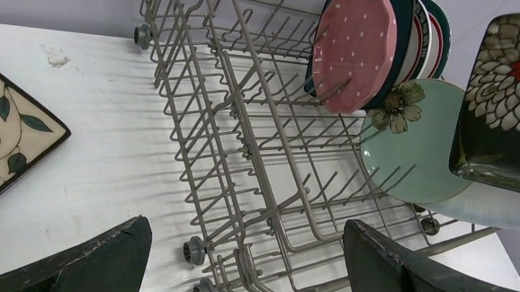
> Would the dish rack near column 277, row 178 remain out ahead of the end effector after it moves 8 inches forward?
yes
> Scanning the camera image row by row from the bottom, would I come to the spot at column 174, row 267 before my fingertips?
yes
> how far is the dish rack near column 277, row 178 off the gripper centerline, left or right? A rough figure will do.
right by 3 centimetres
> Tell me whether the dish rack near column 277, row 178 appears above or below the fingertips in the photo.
above
